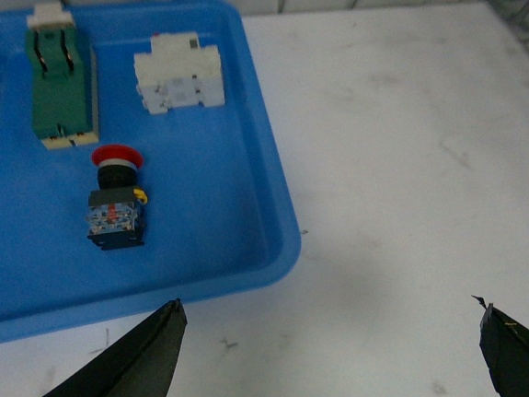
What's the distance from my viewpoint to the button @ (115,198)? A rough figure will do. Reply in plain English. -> The button @ (115,198) appears at a camera distance of 0.27 meters.
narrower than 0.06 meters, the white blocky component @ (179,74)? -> no
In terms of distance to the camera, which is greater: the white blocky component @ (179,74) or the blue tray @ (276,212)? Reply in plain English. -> Seen from the camera, of the white blocky component @ (179,74) and the blue tray @ (276,212) the further one is the white blocky component.
